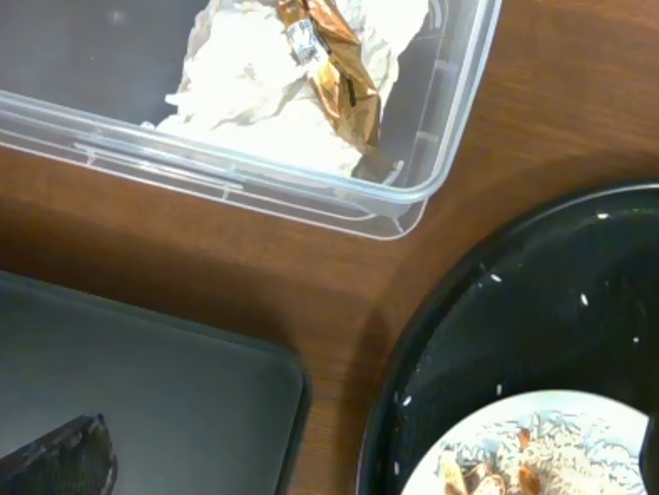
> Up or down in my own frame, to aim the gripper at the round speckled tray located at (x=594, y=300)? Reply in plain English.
It's down.
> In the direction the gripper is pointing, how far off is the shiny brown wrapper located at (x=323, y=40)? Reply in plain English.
0.246 meters more.
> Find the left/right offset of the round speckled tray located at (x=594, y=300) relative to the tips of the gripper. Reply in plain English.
My estimate is 0.125 meters right.
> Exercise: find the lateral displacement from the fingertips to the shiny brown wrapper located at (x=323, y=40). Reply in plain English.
Roughly 0.032 meters left.
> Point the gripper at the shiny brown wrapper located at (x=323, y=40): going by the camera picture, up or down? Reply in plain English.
Up, in its own frame.
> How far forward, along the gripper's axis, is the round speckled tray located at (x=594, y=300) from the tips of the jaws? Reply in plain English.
0.203 meters.
